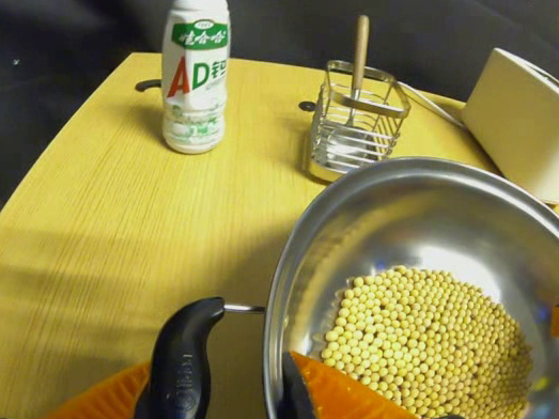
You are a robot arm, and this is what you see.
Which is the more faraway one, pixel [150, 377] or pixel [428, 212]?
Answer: pixel [428, 212]
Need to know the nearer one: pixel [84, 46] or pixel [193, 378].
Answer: pixel [193, 378]
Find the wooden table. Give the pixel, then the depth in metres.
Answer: [98, 238], 0.230 metres
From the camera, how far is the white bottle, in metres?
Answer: approx. 0.254 metres
